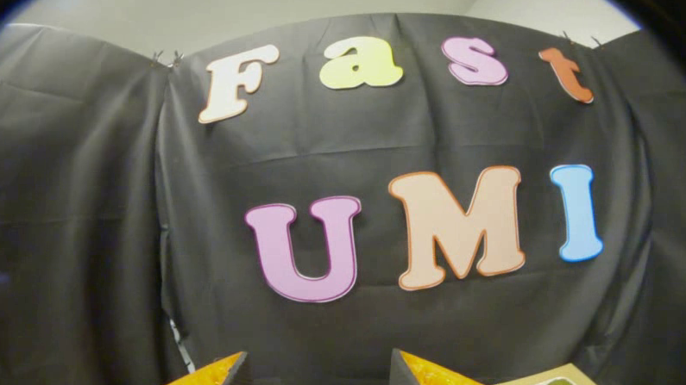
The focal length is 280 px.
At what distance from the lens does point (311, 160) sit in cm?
74.5

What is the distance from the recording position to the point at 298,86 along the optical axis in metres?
0.79

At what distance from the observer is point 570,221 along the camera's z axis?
600 millimetres

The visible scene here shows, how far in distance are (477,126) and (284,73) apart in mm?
582

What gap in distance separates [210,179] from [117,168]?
0.33m

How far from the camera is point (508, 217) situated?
63.7cm

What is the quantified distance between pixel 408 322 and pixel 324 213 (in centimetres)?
39.4

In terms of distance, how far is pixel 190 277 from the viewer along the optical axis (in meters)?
0.74

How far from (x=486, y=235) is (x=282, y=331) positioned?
635 mm

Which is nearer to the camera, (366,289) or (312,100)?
(366,289)

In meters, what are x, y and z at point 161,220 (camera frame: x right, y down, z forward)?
(-0.587, 0.079, 0.784)

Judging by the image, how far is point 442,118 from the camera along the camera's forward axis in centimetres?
69.9

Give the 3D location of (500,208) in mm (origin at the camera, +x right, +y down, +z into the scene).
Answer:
(399, 27, 644)

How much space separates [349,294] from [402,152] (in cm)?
43.5

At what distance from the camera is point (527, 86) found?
67.0cm

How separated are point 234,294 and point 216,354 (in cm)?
25.4

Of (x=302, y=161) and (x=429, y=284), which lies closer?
(x=429, y=284)

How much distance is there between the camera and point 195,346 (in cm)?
69.2

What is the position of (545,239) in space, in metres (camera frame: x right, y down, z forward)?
(0.548, 0.110, 0.613)

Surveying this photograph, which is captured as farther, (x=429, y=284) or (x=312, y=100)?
(x=312, y=100)

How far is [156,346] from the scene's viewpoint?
0.59m
